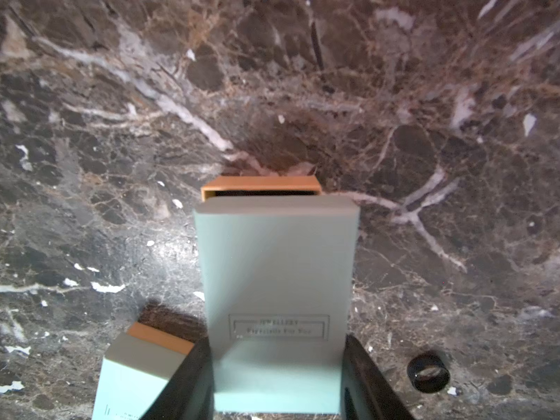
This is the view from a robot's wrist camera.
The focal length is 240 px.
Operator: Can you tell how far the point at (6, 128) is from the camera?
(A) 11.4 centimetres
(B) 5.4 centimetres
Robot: A
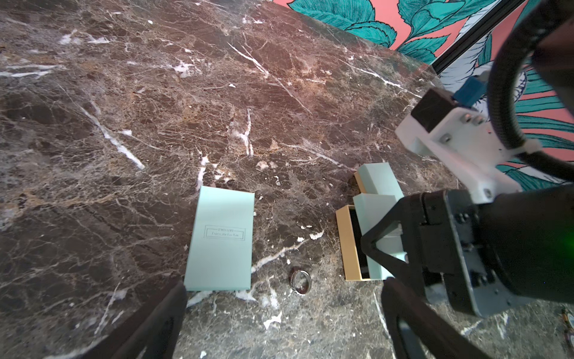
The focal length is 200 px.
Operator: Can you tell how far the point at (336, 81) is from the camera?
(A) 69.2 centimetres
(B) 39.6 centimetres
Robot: B
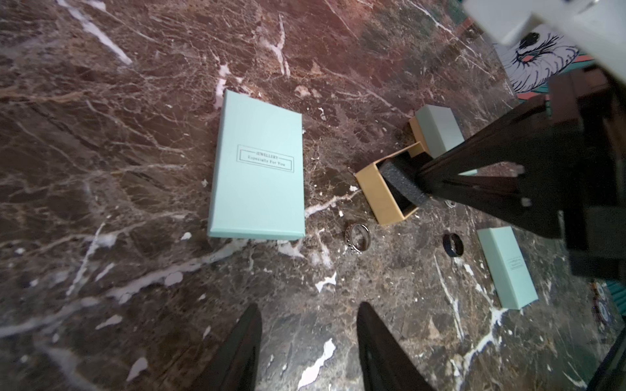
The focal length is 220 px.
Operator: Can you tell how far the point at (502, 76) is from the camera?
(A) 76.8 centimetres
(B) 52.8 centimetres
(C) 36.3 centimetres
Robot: B
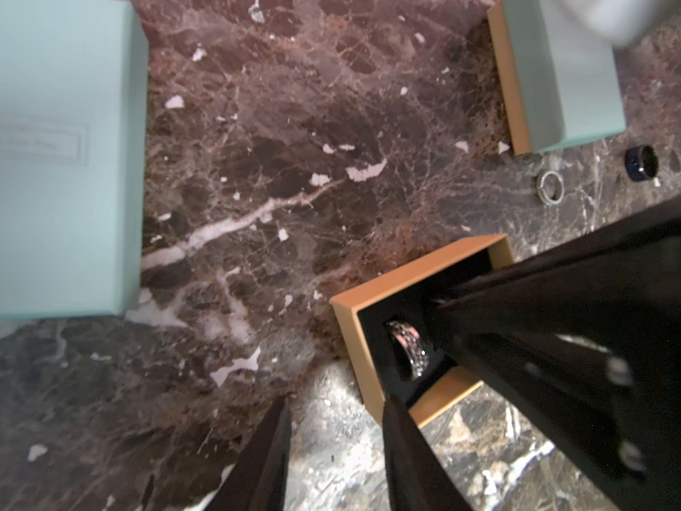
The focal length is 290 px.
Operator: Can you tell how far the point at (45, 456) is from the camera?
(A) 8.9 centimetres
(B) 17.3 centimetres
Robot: A
